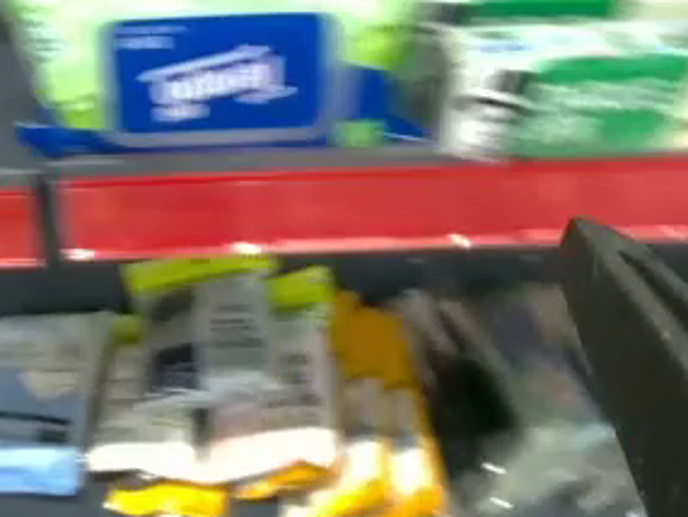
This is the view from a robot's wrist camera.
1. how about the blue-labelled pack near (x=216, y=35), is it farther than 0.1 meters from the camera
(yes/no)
Yes.
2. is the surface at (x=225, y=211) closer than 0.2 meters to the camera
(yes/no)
No.
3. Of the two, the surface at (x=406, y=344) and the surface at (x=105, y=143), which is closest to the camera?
The surface at (x=105, y=143).
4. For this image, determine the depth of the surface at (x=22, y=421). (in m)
0.683 meters.
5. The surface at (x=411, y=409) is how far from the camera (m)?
0.729 meters.
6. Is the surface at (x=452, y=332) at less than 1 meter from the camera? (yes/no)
Yes.
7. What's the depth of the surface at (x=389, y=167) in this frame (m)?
0.388 meters.
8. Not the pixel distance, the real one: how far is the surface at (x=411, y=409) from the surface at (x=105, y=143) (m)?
0.445 meters.
